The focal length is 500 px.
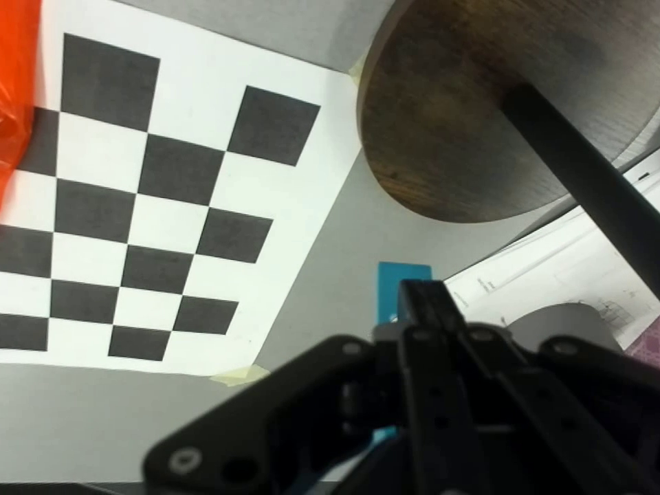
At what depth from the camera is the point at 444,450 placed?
3.17 inches

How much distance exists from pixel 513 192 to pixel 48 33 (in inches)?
10.02

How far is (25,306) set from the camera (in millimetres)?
329

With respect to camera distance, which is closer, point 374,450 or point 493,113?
point 374,450

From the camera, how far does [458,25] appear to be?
0.226m

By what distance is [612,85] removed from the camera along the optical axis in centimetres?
26.1

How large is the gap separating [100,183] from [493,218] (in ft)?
0.761

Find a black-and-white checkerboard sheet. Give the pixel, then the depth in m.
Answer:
(170, 226), 0.301 m

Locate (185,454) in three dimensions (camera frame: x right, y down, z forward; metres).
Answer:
(-0.025, 0.036, 0.088)

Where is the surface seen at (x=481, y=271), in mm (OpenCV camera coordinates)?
(112, 18, 375)

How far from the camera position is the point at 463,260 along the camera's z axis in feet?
1.203

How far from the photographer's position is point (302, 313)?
381mm

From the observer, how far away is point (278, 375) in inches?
4.33

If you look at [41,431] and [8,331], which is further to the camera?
[41,431]

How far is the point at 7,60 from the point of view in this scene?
0.688 feet

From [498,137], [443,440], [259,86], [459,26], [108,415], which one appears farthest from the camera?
[108,415]

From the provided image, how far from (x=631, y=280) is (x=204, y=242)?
0.338m

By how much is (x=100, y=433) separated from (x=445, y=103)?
0.414 meters
